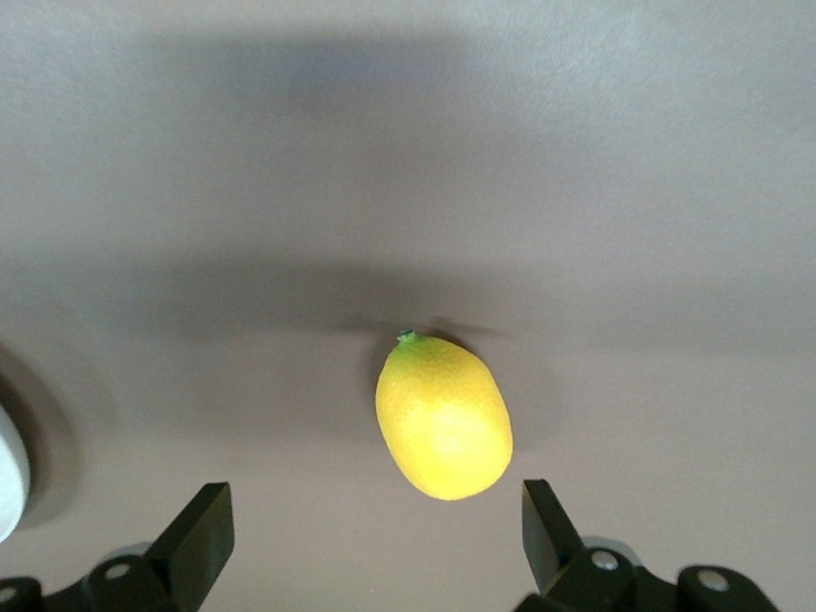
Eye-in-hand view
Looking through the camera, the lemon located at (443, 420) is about 8.5 inches away.
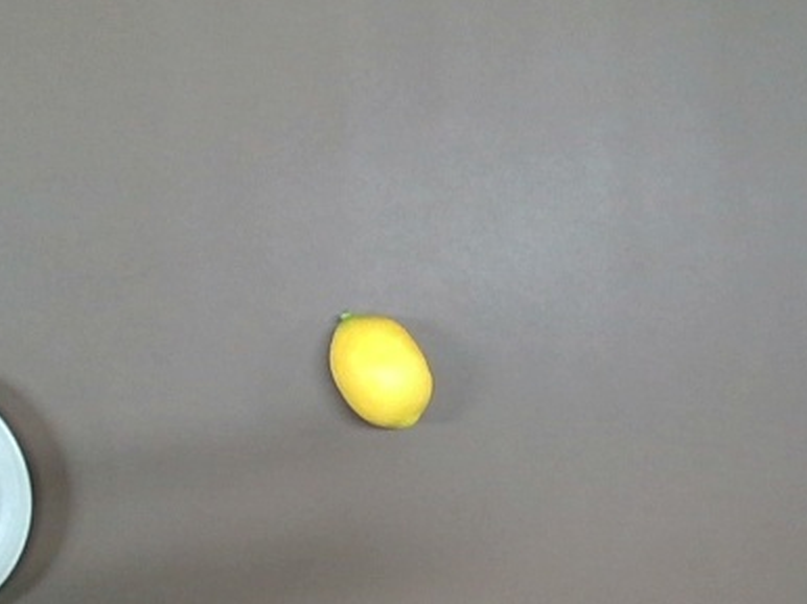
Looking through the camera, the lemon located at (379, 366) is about 21.6 inches away.
